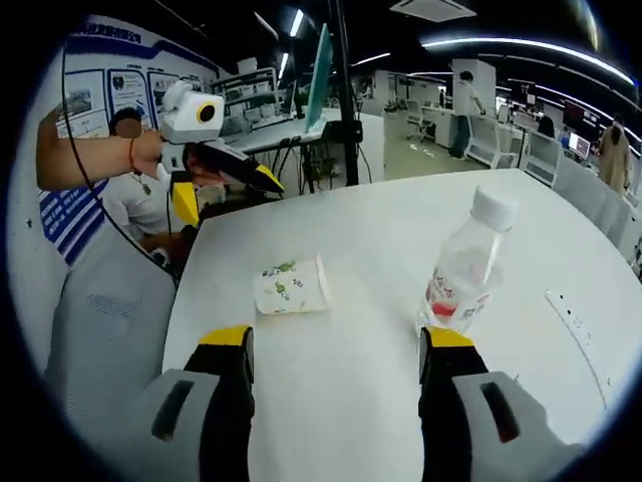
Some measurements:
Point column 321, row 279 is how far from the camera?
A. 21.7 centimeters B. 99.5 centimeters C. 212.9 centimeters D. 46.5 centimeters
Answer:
A
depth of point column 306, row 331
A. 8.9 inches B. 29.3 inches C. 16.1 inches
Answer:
A
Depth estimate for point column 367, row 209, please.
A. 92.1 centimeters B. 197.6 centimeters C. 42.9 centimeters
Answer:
C
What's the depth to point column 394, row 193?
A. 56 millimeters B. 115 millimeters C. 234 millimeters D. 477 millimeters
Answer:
D
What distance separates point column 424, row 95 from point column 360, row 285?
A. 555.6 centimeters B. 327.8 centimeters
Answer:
A
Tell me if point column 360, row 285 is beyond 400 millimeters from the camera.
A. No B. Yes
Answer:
A
